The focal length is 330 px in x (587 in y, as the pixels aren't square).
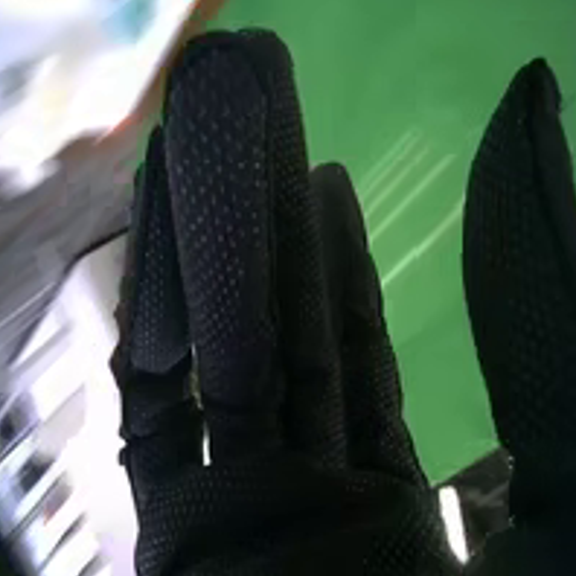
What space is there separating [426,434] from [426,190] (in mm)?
540

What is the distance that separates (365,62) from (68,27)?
40.59 inches

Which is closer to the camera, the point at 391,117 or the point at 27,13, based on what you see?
the point at 27,13

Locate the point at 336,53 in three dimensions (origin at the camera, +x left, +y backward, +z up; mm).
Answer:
(-164, -1141, 453)

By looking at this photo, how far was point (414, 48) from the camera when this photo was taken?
3.572 ft

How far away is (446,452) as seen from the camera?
4.254ft

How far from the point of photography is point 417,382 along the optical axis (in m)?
1.277

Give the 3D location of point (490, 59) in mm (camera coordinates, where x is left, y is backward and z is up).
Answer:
(-637, -1052, 405)

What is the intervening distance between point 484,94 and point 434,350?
20.47 inches

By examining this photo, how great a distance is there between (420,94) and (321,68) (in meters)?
0.335

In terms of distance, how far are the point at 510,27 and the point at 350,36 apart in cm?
48.4

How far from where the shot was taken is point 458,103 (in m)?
1.090

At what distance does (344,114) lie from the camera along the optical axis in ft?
3.837

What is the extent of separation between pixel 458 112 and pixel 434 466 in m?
0.759

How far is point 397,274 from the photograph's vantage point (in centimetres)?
123.0

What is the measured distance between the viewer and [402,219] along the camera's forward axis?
1190mm

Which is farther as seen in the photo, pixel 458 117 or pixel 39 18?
pixel 458 117

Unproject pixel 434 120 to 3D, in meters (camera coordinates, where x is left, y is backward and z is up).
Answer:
(-0.490, -1.113, 0.314)

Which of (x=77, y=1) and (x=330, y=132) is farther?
(x=330, y=132)

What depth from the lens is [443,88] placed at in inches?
42.98

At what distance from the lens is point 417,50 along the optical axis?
1090 millimetres
